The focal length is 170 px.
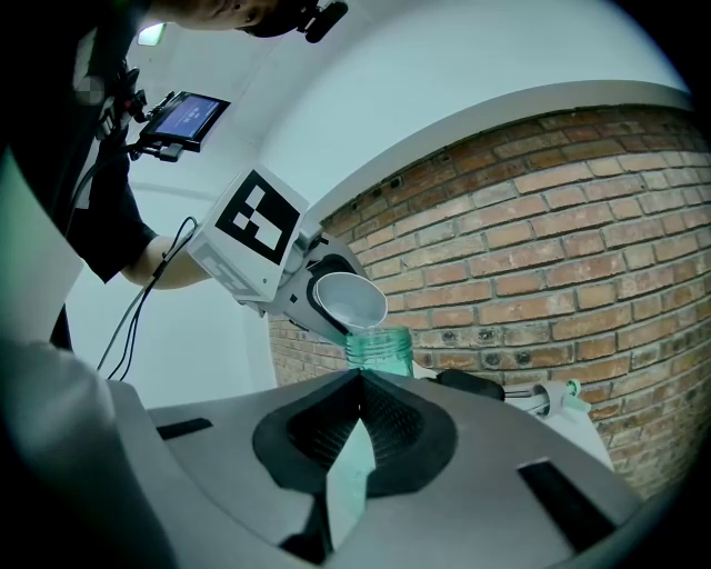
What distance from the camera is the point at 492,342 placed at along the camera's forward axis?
0.33m

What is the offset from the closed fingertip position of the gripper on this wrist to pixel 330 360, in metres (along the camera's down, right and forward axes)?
(0.273, -0.134, 0.606)

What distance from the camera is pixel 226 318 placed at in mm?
1092

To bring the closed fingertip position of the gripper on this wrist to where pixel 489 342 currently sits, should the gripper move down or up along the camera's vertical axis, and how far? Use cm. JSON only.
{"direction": "down", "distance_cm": 7.9}

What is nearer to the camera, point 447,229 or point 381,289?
point 447,229

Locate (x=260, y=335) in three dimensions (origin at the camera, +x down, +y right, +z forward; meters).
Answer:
(0.372, -0.803, 1.186)

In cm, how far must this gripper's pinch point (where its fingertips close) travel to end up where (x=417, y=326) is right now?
40.0

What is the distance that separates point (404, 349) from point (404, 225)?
446mm

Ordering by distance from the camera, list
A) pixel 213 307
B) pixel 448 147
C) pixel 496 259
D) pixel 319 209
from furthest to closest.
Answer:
pixel 213 307, pixel 319 209, pixel 448 147, pixel 496 259

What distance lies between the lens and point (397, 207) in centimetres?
51.4

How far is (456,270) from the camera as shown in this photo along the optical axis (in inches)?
15.75

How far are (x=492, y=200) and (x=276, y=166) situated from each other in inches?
49.73

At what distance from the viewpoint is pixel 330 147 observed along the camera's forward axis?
53.6 cm

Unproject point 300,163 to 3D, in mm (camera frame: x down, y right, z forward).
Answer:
(-612, -303, 688)

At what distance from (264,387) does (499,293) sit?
1562 mm

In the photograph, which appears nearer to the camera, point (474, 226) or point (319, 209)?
point (474, 226)

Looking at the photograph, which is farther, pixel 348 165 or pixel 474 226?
pixel 348 165

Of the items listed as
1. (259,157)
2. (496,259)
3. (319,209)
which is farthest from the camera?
(259,157)

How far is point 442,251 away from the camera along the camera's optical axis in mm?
422

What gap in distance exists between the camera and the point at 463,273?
38.7cm

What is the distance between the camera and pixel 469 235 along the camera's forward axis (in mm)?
376

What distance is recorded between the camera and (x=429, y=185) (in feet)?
1.44

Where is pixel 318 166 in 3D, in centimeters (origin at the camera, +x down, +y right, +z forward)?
(-49.4, -17.7, 58.0)

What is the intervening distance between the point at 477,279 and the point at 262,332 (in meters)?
1.41

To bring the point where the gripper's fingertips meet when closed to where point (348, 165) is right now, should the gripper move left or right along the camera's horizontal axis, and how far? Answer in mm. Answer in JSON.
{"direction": "left", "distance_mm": 37}

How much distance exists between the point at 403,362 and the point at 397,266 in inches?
15.89

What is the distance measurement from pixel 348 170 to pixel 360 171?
46mm
